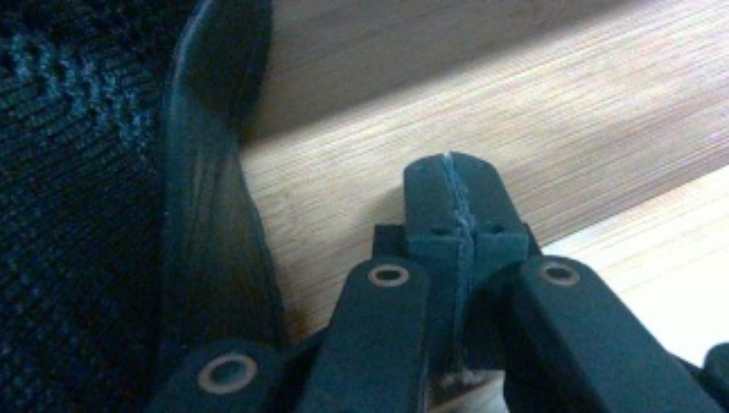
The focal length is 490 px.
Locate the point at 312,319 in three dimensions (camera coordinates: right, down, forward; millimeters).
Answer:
(-9, 21, 92)

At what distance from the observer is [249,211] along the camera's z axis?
114mm

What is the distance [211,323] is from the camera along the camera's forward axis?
0.086m

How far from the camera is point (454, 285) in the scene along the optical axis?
0.254 feet

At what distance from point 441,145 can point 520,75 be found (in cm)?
3.2

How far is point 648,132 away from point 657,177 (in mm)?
13

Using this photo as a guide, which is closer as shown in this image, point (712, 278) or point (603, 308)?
point (603, 308)

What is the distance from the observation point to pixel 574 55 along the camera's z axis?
13.0cm

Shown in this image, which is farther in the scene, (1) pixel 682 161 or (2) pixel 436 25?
(2) pixel 436 25

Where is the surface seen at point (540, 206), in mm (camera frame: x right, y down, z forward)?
(41, 0, 110)

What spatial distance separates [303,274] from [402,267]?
35 mm

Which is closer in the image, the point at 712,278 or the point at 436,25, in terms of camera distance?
the point at 712,278

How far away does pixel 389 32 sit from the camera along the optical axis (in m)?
0.145

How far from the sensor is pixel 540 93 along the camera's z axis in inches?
4.94

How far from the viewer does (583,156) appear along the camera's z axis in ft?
0.375

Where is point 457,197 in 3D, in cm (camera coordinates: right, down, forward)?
(1.6, -0.2, 8.4)

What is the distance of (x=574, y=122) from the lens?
11.9cm

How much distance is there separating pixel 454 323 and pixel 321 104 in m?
0.077

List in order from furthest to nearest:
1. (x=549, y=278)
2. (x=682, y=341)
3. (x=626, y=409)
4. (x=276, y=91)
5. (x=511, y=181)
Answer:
(x=276, y=91) → (x=511, y=181) → (x=682, y=341) → (x=549, y=278) → (x=626, y=409)

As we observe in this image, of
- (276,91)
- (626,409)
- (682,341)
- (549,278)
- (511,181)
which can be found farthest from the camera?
(276,91)

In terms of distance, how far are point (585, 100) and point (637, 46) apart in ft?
0.084

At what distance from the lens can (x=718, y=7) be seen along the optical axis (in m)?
0.130

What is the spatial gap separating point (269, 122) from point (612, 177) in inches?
3.50
